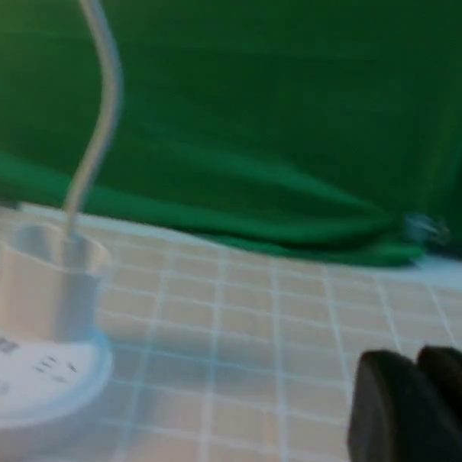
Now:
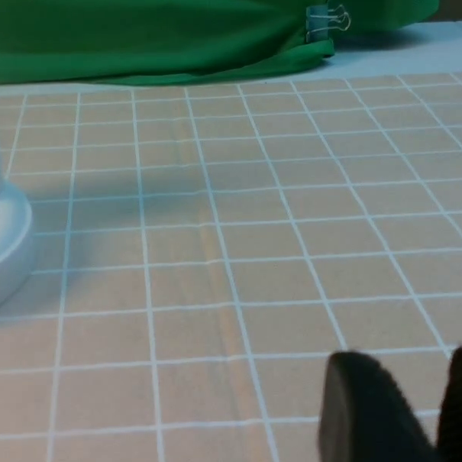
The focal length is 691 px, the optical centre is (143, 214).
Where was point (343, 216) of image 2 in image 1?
hidden
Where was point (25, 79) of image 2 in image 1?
[125, 216]
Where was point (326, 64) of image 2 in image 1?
[412, 265]
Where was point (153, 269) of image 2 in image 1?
[212, 443]
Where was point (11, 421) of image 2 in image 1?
out of view
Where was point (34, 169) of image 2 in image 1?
[118, 311]
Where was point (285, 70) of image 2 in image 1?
[370, 262]
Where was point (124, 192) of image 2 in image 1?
[196, 355]
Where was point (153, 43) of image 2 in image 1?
[250, 209]
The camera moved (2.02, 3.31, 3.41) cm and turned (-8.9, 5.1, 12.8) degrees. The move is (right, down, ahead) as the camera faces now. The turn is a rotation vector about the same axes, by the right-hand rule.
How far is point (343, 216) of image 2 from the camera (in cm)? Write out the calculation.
Match in image 1: hidden, so can't triangulate
Estimated depth: about 44.8 cm
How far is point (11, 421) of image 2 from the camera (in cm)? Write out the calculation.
Match in image 1: out of view, so can't triangulate
Estimated depth: about 31.4 cm
